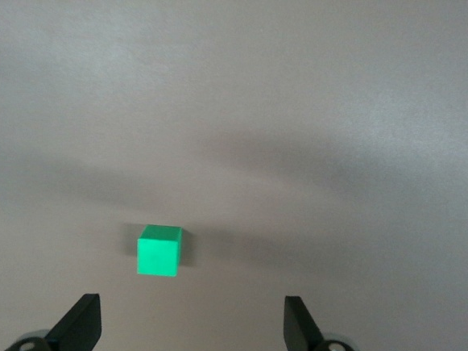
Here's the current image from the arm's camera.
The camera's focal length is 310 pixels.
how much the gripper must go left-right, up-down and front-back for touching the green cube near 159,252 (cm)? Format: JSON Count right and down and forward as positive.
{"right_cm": -3.6, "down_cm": -0.5, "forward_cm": 10.5}
